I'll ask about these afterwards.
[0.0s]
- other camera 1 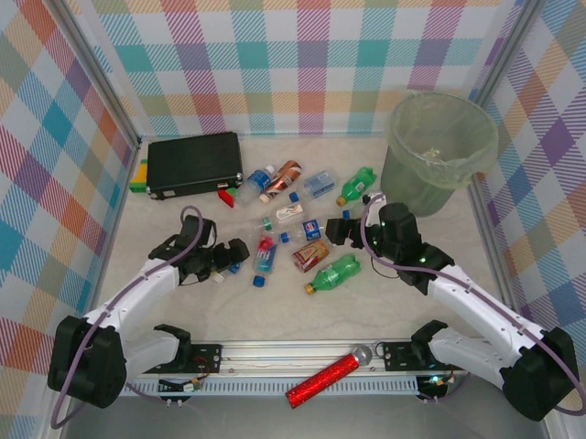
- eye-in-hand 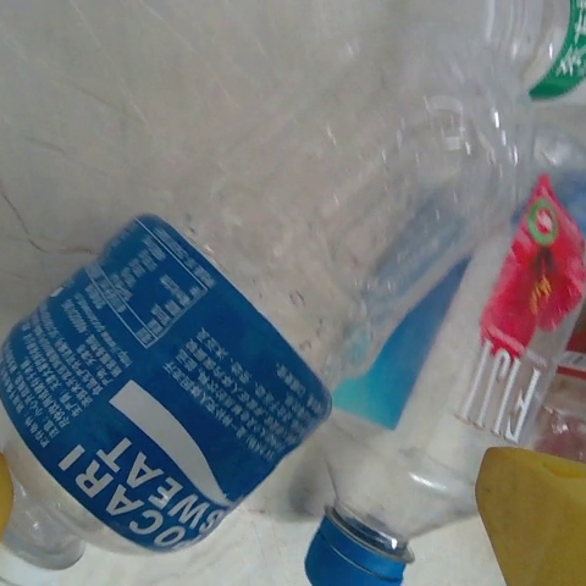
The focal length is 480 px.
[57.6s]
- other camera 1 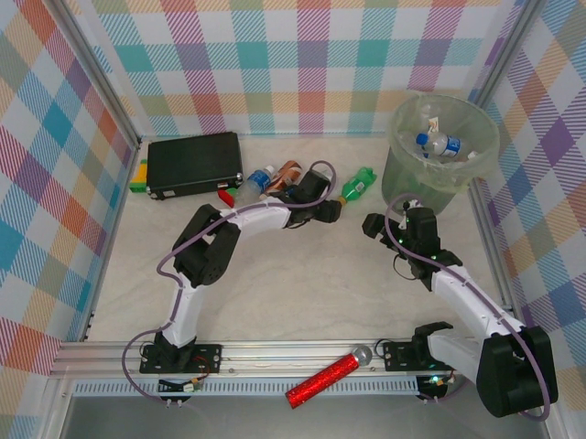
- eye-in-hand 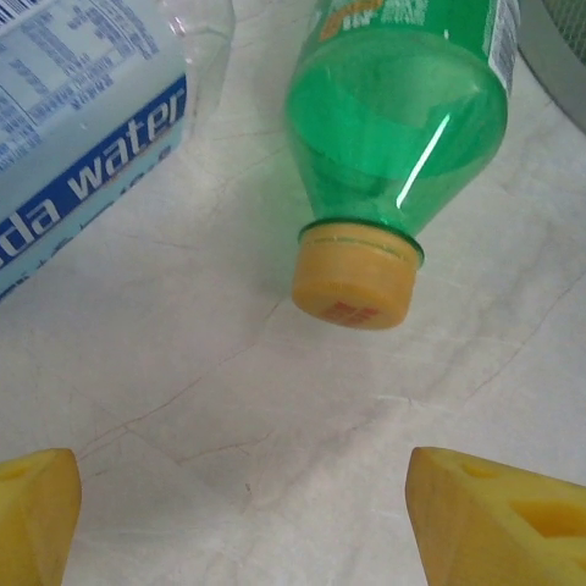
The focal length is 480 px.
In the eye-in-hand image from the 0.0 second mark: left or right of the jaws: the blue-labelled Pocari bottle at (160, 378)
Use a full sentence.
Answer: Aligning the TCP with the blue-labelled Pocari bottle at (160, 378) requires a shift to the left.
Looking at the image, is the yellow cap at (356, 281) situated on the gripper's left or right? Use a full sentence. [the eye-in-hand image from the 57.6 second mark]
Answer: To reach the yellow cap at (356, 281), the hand has to go right.
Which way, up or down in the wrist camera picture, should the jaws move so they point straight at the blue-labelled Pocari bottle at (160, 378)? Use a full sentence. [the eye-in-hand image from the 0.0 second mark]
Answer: For the jaws to point directly at the blue-labelled Pocari bottle at (160, 378), the camera frame direction is up.
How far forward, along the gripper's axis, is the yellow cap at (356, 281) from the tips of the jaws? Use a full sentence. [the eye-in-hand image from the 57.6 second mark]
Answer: Counting only the direction the gripper points, the yellow cap at (356, 281) is ahead of the jaw tips by 0.033 m.
